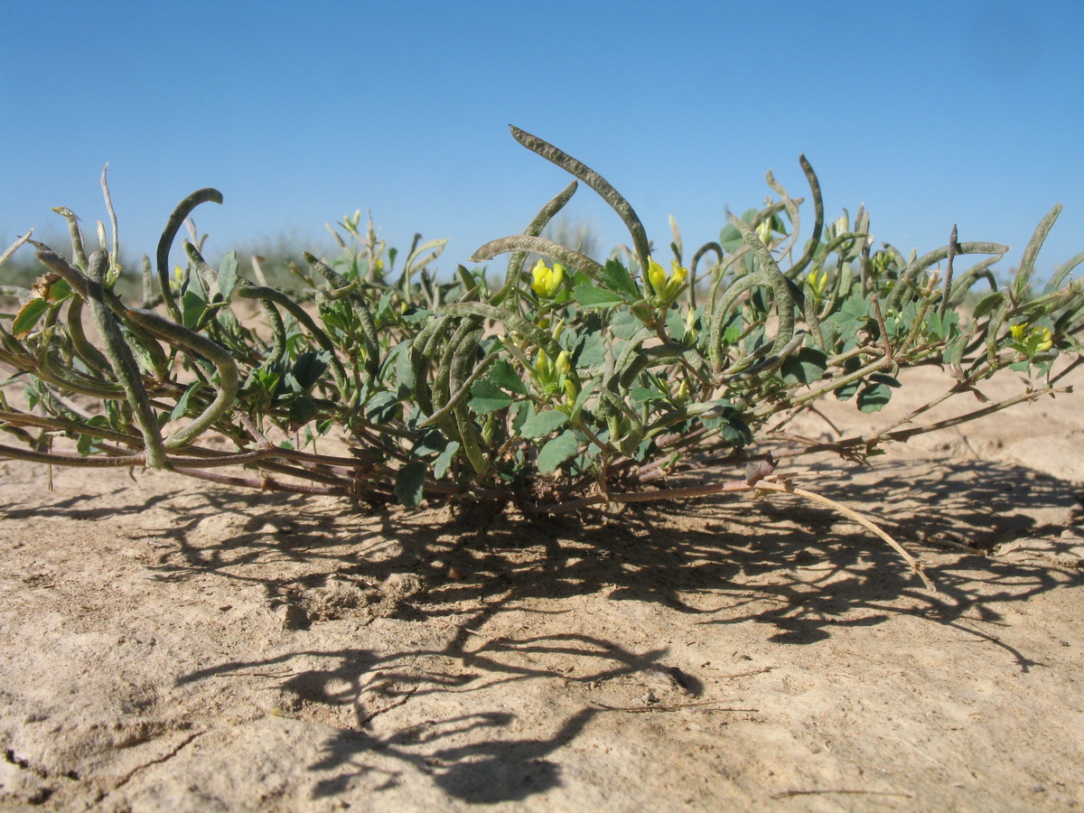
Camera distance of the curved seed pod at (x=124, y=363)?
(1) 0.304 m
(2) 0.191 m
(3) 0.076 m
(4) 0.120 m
(2) 0.191 m
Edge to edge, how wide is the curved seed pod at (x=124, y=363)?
0.004 m
